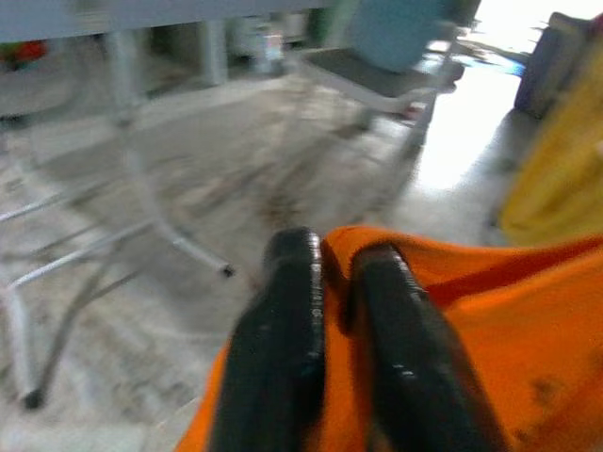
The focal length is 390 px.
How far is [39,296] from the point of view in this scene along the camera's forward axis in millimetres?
910

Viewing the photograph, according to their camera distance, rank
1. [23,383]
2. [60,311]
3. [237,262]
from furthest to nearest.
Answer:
[237,262] → [60,311] → [23,383]

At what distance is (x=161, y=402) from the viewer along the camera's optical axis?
2.597ft

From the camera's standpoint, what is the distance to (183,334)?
0.896m

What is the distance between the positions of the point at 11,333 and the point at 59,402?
8.26 inches

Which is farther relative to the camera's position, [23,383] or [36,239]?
[36,239]

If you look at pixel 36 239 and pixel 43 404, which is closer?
pixel 43 404

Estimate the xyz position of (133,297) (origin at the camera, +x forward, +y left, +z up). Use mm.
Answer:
(946, 423, -182)

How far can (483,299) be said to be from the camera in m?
0.093

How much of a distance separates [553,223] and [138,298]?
1019mm

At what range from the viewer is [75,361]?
82.1 cm

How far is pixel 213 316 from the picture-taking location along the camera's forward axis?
3.083 ft

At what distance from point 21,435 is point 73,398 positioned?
0.303 feet

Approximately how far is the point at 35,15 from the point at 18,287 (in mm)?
637

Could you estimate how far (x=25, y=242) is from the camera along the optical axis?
100.6 centimetres

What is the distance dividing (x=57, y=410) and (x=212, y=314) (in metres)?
0.357

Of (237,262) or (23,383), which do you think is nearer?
(23,383)

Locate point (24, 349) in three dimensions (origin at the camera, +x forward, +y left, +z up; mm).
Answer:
(765, 562, -255)

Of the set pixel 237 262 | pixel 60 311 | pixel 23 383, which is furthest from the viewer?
pixel 237 262

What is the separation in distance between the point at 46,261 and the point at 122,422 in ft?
1.575

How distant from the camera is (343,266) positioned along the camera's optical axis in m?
0.086

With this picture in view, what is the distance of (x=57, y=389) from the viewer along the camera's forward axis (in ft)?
2.554

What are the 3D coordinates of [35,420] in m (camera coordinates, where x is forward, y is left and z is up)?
(0.734, 0.518, -0.380)
